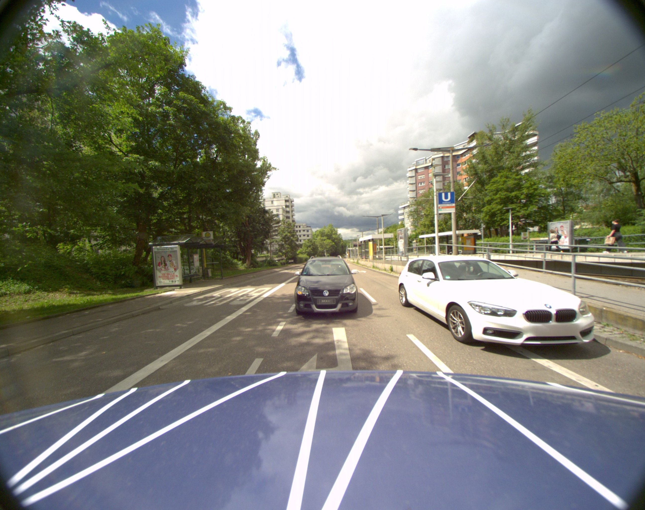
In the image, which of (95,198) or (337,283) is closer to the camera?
(337,283)

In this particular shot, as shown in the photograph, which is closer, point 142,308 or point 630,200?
point 142,308

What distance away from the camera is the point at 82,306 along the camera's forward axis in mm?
8261

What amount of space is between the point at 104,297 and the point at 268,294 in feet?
26.9

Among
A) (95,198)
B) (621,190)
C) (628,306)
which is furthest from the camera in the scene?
(621,190)

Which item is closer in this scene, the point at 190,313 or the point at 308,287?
the point at 308,287

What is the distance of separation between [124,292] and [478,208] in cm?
5929

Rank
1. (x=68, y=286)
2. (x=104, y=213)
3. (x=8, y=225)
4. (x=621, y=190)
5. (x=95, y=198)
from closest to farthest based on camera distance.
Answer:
(x=95, y=198), (x=104, y=213), (x=68, y=286), (x=8, y=225), (x=621, y=190)

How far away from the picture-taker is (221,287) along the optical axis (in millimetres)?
12142

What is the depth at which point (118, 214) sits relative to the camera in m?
11.9

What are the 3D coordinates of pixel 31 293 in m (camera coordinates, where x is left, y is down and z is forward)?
(12.57, 1.53, 9.73)

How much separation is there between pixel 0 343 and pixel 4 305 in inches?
254

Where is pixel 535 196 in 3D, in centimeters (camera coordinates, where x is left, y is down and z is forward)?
(-3445, -995, 3679)

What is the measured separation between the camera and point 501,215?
39.3 meters

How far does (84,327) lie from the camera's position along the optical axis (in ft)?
18.6

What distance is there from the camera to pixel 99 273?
12.9 metres

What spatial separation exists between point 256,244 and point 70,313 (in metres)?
23.4

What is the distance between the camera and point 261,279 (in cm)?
1754

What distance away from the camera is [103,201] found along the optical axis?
7.61m

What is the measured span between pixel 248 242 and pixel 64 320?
77.7 feet

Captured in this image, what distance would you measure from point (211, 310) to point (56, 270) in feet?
36.5

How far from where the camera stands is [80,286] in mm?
11510

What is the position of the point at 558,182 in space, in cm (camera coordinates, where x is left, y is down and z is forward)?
(-2609, -833, 2524)
